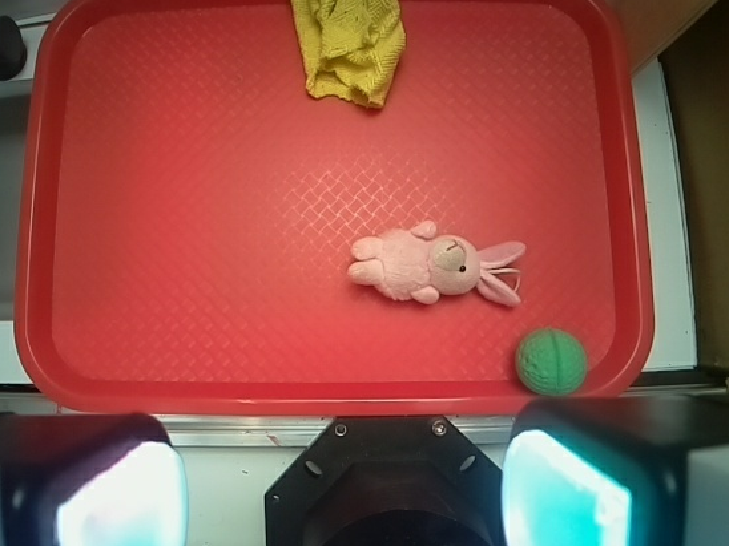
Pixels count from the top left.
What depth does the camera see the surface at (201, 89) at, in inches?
11.7
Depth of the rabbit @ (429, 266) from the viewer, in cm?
26.4
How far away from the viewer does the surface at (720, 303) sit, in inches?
11.1
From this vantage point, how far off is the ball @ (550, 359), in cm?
26.5
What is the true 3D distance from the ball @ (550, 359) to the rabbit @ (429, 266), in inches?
3.6
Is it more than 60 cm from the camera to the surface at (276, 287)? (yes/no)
no
